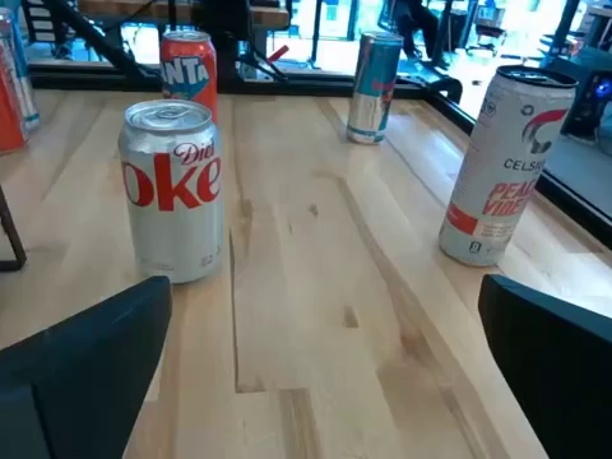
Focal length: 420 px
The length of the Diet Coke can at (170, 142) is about thirteen centimetres.
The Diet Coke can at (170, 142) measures six centimetres across.
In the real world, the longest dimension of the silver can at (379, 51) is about fourteen centimetres.
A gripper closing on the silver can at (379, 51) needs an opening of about five centimetres.
